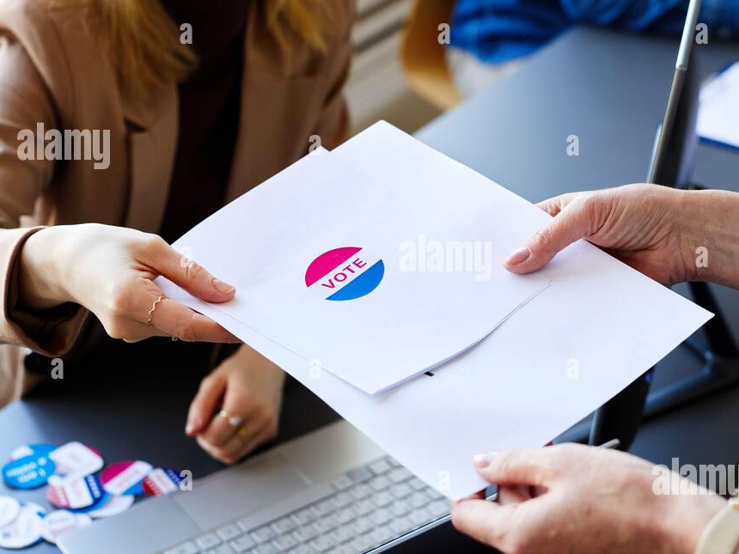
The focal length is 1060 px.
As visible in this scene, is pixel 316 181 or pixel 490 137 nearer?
pixel 316 181

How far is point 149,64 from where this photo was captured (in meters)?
1.31

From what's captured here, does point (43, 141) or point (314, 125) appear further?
point (314, 125)

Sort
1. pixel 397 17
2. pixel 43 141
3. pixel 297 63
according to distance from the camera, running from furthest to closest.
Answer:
pixel 397 17
pixel 297 63
pixel 43 141

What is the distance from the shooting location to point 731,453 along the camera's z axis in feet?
3.36

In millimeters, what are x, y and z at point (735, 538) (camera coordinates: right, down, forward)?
(237, 169, 669)

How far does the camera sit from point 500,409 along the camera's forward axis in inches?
29.6

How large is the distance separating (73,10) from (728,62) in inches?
41.2

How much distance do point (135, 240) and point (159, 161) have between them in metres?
0.46

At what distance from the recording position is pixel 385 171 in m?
0.93

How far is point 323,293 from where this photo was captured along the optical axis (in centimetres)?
83

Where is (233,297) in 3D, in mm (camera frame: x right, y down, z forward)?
(-104, 16, 822)

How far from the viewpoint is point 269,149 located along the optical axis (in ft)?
4.73

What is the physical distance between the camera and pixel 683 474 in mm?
1003

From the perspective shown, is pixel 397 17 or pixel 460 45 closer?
pixel 460 45

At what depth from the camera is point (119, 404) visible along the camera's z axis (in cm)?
110

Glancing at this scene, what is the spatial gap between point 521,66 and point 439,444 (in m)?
1.20

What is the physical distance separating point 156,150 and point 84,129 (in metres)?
0.09

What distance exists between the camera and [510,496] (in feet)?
2.48

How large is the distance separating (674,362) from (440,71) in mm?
1328

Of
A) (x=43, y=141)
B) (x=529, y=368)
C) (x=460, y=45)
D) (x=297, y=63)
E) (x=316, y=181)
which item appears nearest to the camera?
(x=529, y=368)

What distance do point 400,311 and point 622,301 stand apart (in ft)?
0.57

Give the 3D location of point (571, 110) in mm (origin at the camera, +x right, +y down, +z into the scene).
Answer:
(309, -256, 1612)
